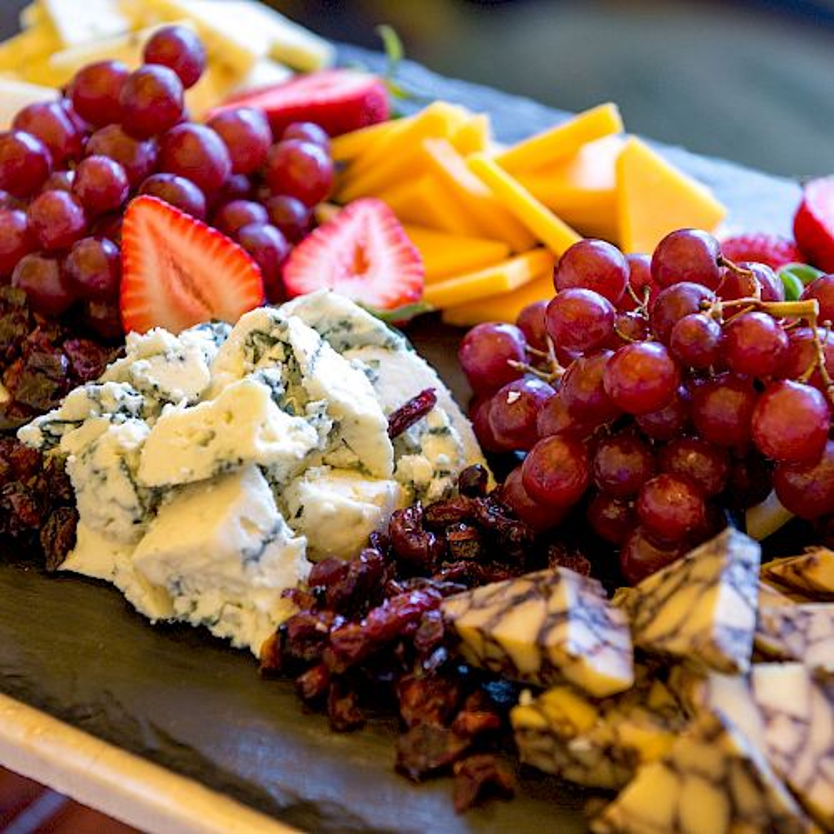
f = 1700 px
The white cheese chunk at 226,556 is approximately 0.037 m in width.
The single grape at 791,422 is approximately 0.017 m in width.
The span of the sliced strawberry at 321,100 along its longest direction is 0.056 m.
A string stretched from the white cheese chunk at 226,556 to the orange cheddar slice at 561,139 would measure 0.208 m.
